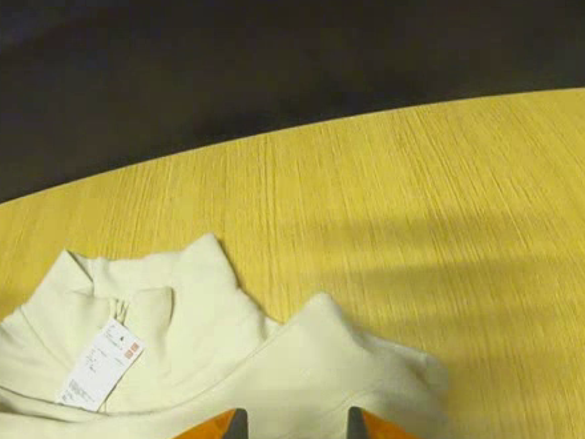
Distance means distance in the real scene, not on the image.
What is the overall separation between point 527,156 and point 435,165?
9.1 centimetres

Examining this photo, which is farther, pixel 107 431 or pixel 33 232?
pixel 33 232

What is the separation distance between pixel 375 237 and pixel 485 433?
182mm

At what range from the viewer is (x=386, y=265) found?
12.00 inches

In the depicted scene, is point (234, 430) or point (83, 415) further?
point (83, 415)

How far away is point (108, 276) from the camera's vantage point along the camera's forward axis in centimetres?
34.3

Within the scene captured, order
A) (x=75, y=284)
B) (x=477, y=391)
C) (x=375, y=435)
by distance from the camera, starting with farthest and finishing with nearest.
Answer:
(x=75, y=284) > (x=477, y=391) > (x=375, y=435)

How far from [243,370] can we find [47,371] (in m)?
0.18

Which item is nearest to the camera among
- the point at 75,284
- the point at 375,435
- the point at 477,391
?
the point at 375,435

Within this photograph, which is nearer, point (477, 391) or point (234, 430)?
point (234, 430)

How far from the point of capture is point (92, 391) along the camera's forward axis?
26.9cm

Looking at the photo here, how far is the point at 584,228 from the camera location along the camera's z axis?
0.29 metres

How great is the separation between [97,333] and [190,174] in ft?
0.64

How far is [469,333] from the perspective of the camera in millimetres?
255

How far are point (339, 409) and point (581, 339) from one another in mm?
171

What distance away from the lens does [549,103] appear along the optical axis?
1.274ft

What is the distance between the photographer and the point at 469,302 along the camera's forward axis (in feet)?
0.89

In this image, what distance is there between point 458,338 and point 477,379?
35 mm

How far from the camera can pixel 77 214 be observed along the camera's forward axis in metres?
0.41

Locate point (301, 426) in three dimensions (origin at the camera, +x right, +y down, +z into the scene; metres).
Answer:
(0.005, 0.138, 0.225)

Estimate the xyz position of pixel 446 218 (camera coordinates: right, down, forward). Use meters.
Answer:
(0.122, -0.001, 0.323)

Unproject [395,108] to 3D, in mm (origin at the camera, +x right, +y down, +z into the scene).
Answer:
(106, -132, 421)

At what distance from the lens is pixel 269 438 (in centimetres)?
22.3
